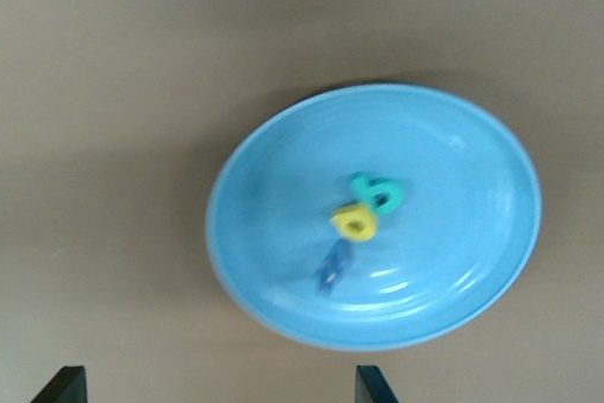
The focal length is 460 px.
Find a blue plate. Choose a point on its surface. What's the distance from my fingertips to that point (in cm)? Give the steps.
Where the fingertips would meet: pixel (223, 375), depth ≈ 16.4 cm
Blue plate: pixel (442, 256), depth ≈ 29.6 cm
Forward = object depth - fingertip depth = 29.6 - 16.4 = 13.2 cm
Right of the fingertips ≈ 13.5 cm
Down from the fingertips ≈ -2.8 cm
Distance = sqrt(forward^2 + right^2 + down^2) = sqrt(13.2^2 + 13.5^2 + (-2.8)^2) = 19.1 cm
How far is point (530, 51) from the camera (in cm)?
23.6
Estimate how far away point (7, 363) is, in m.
0.399
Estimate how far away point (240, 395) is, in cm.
39.7
